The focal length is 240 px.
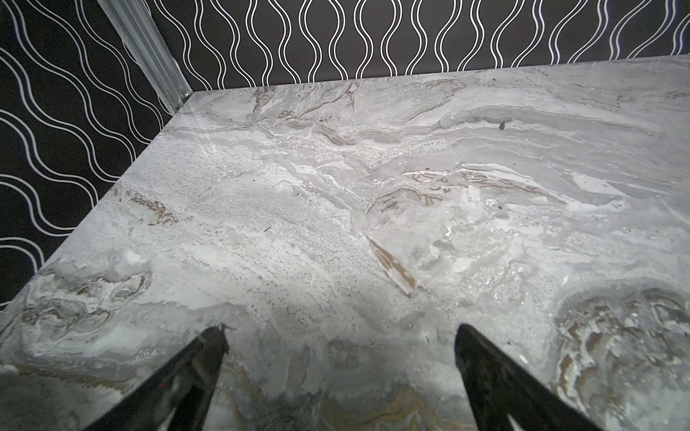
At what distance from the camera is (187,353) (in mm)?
72

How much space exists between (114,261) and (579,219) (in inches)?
14.57

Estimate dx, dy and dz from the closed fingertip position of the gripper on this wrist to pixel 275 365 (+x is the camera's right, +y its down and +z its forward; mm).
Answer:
(-38, 38, 46)

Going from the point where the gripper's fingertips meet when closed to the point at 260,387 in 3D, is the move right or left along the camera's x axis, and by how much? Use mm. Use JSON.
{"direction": "left", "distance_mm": 45}

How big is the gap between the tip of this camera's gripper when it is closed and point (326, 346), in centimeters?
5.9

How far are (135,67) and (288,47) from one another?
216 mm

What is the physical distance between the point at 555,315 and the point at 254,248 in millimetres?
207

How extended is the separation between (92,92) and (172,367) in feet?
1.197

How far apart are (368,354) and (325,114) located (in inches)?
10.27

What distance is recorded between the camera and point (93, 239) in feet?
0.708

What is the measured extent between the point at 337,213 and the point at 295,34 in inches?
11.76

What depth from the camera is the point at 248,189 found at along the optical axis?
237mm

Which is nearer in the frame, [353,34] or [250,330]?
[250,330]

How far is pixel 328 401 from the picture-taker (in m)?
0.129

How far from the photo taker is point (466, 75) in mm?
349

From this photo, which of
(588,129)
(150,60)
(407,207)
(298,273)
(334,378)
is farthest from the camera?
(150,60)

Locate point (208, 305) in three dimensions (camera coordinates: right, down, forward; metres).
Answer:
(-0.091, 0.066, 0.168)

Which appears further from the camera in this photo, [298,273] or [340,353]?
[298,273]

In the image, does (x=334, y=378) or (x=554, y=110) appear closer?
(x=334, y=378)

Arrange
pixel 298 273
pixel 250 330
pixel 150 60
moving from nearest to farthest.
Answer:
pixel 250 330, pixel 298 273, pixel 150 60

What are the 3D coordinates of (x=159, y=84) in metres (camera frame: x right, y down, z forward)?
(-0.275, -0.170, 0.366)

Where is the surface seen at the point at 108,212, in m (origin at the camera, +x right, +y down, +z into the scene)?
(-0.228, 0.008, 0.238)

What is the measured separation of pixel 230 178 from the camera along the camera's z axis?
25.0cm

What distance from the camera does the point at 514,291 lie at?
155 millimetres

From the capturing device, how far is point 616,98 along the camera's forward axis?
28.0 cm

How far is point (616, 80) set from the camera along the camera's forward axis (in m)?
0.303

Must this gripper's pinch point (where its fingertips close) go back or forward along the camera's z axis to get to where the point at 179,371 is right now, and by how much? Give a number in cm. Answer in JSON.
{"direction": "back", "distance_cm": 3.0}
